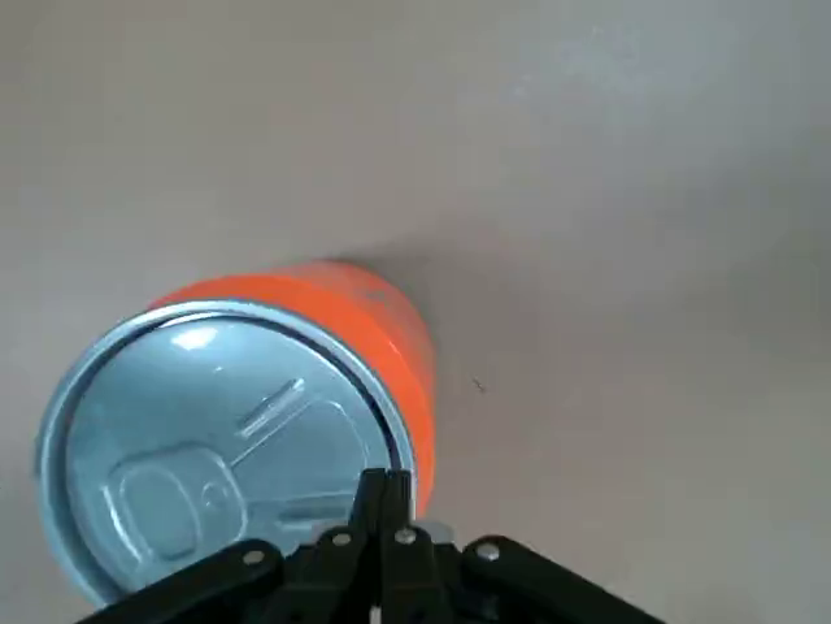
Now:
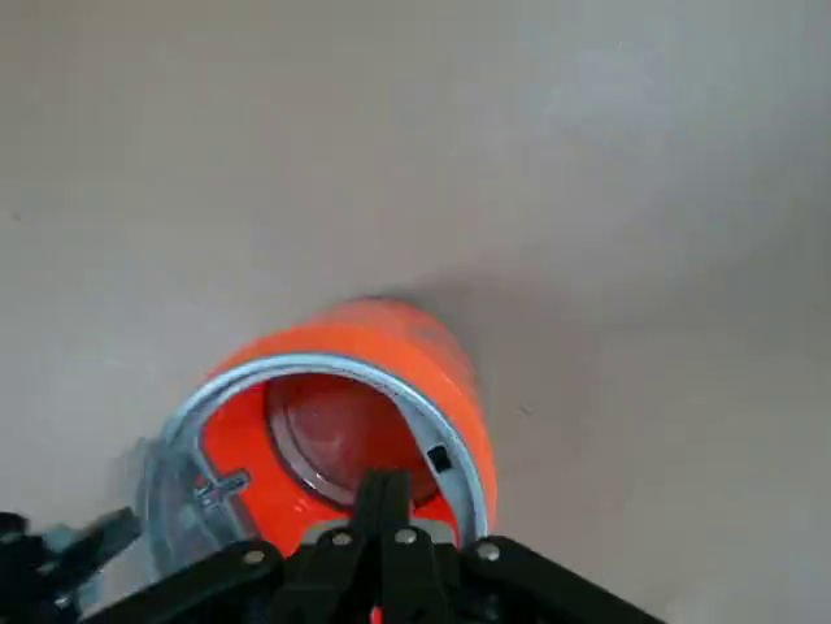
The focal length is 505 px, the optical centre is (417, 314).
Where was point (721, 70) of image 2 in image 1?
[717, 42]
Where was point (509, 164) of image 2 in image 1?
[488, 124]
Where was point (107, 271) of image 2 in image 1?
[40, 208]
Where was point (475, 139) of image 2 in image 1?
[454, 94]
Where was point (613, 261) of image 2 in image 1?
[589, 237]
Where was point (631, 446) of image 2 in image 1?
[593, 432]
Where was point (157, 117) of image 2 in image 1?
[105, 40]
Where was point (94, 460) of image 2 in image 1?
[17, 416]
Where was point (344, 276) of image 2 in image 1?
[303, 232]
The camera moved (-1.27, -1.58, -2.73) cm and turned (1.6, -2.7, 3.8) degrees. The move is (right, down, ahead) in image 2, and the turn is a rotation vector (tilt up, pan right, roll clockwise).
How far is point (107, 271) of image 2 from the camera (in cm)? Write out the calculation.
In image 1: (40, 208)
Lens distortion: small
With the camera's turn undone = (40, 208) rotated by (-1.6, 2.7, -3.8) degrees = (72, 249)
Disparity in x = 72 - 107 = -35 px
Pixels from centre = 72 - 417 = -345 px
Depth = (focal length * move right - pixels from centre * move ahead) / disparity = (505 * (-1.27) - (-345) * (-2.73)) / (-35) = (-641.35 - 941.85) / (-35) = -1583.2 / (-35) = 45.2 cm
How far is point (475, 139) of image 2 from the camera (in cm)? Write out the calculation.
In image 1: (454, 94)
Lens distortion: small
With the camera's turn undone = (454, 94) rotated by (-1.6, 2.7, -3.8) degrees = (463, 107)
Disparity in y = 107 - 139 = -32 px
Pixels from centre = 107 - 314 = -207 px
Depth = (focal length * move down - pixels from centre * move ahead) / disparity = (505 * (-1.58) - (-207) * (-2.73)) / (-32) = (-797.9 - 565.11) / (-32) = -1363.01 / (-32) = 42.6 cm
